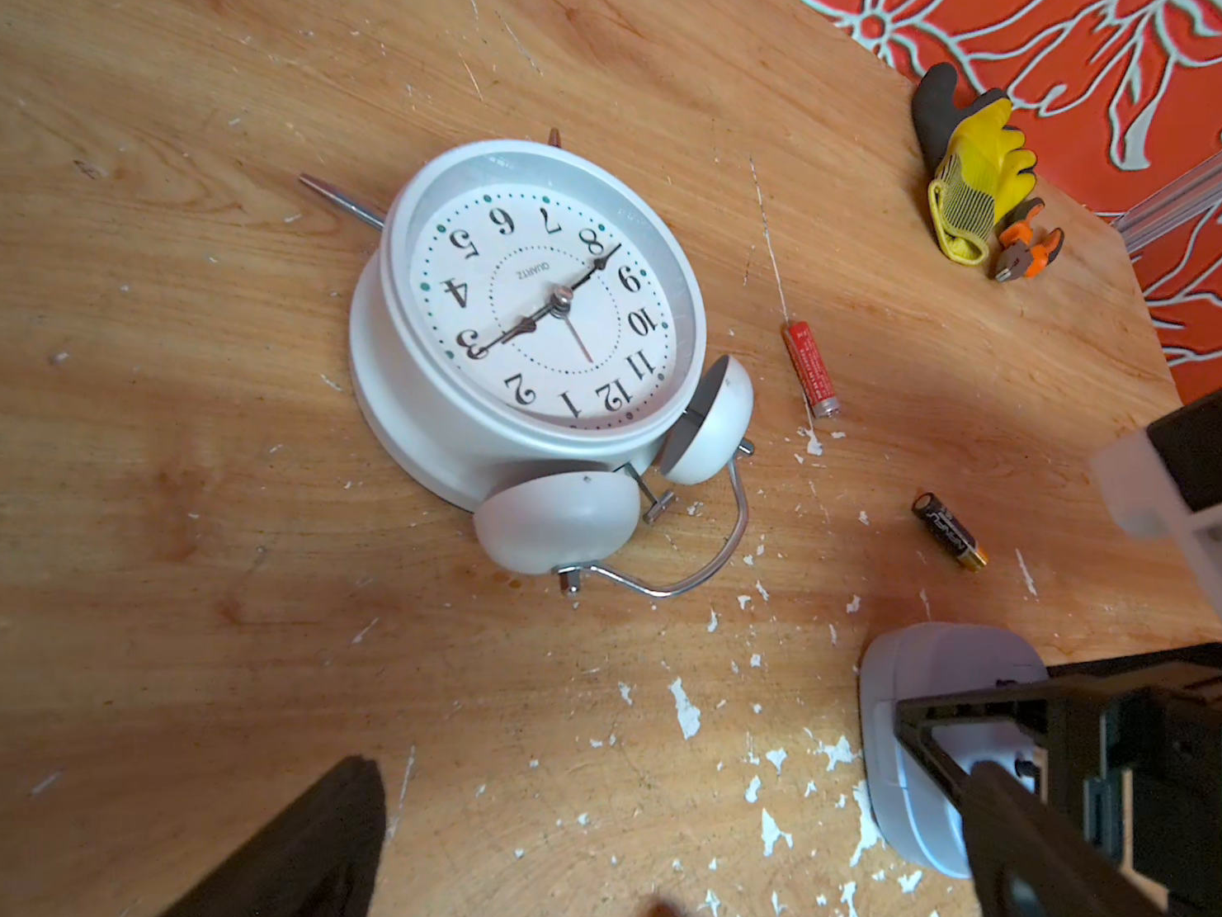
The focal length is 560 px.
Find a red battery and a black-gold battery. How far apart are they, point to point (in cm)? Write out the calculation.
Red battery: at (800, 341), depth ≈ 28.8 cm
Black-gold battery: at (949, 530), depth ≈ 30.0 cm
Difference in the image plane ≈ 12.4 cm
Depth difference = 30.0 - 28.8 = 1.2 cm
Straight-line distance = √(difference in the image plane² + depth difference²) = √(12.4² + 1.2²) = 12.5 cm
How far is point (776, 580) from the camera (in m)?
0.244
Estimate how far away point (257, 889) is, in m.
0.067
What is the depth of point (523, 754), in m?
0.173
